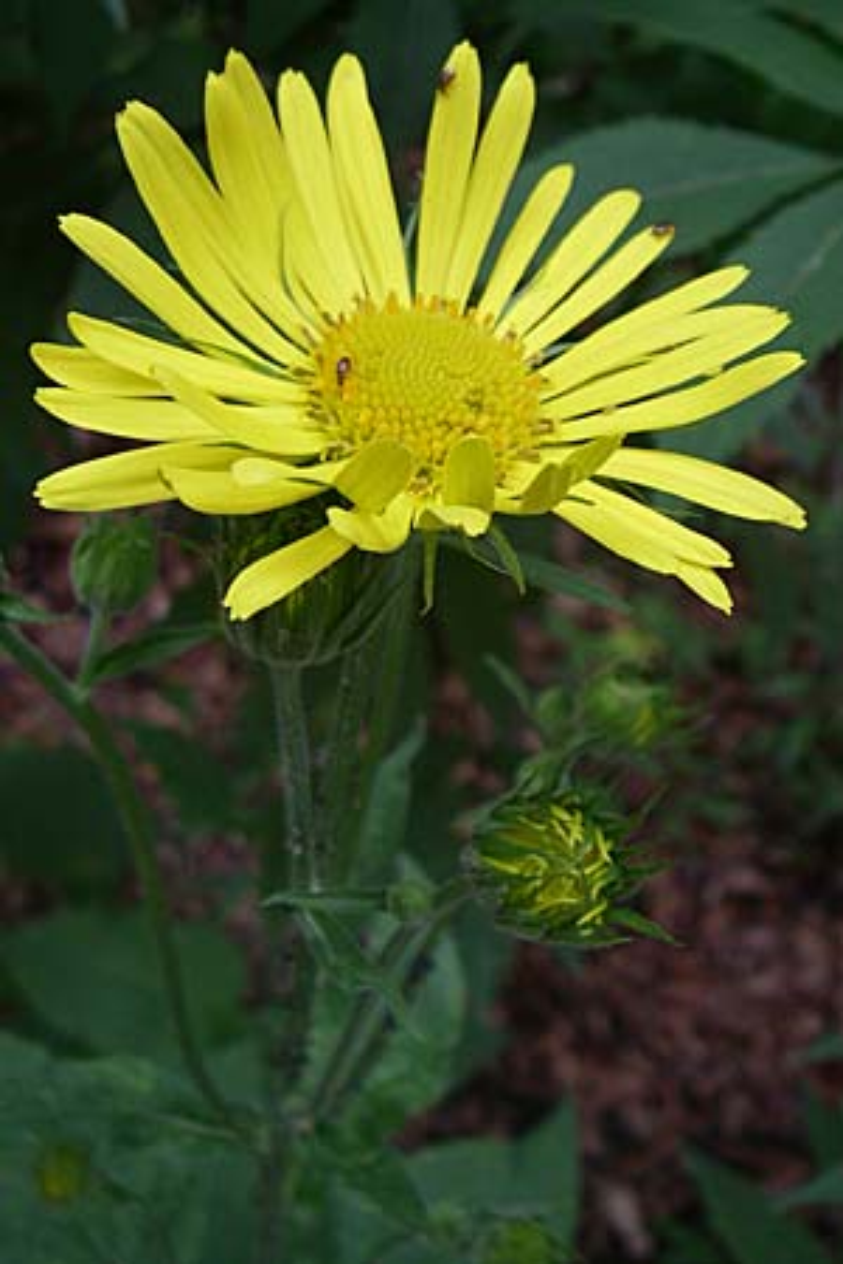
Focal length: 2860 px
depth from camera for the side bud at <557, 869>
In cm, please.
25.6 cm.

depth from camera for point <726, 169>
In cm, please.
30.6 cm.

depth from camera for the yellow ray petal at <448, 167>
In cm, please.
27.9 cm.

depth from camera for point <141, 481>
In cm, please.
23.8 cm.

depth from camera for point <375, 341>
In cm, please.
27.3 cm.

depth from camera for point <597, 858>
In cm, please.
25.6 cm.

